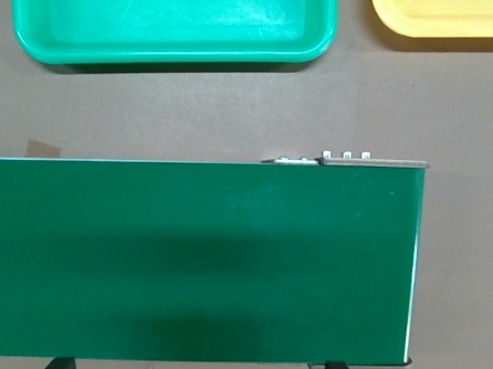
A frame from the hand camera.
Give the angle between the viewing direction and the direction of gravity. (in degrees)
4 deg.
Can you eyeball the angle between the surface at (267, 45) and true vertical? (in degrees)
36 deg.
